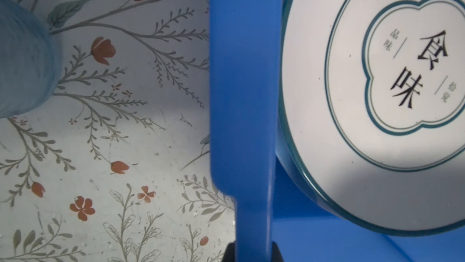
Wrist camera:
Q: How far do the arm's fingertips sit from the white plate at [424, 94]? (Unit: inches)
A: 5.7
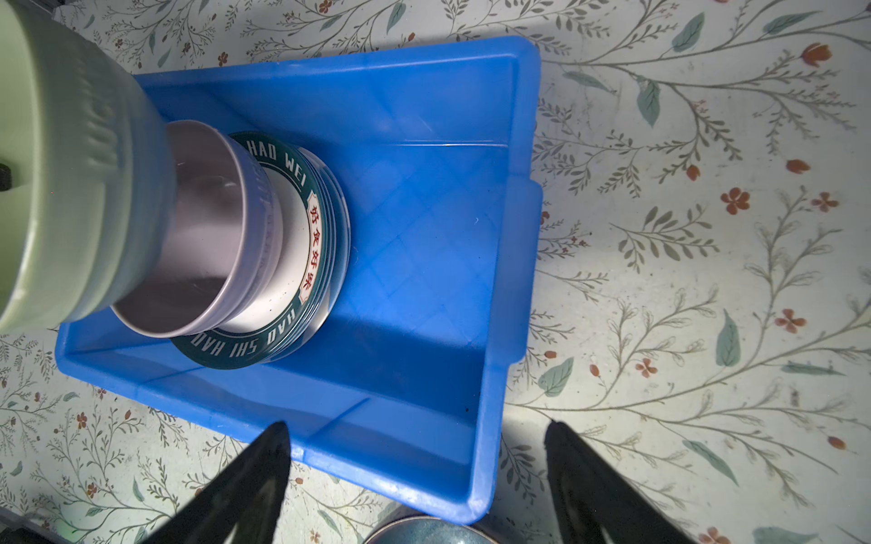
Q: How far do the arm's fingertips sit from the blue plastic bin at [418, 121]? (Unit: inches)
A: 8.7
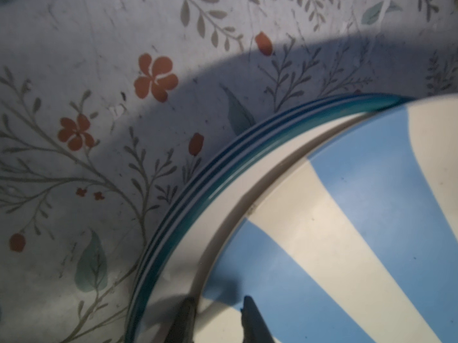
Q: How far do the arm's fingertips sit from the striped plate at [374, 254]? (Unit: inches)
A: 3.1
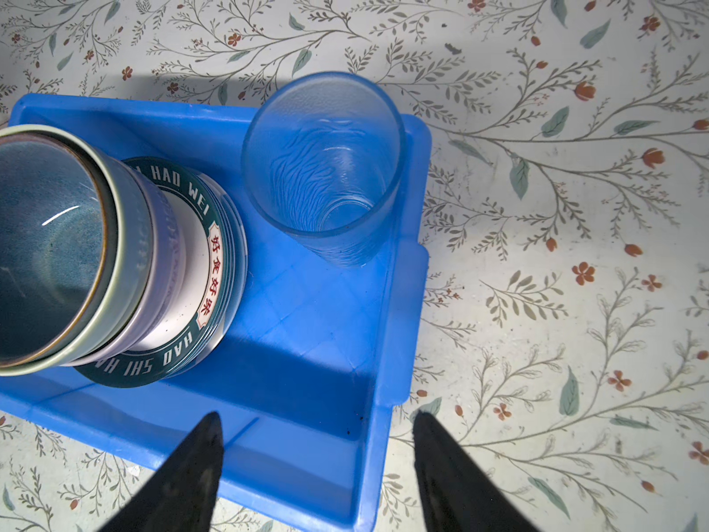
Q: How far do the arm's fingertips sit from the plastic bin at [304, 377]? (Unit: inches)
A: 7.4
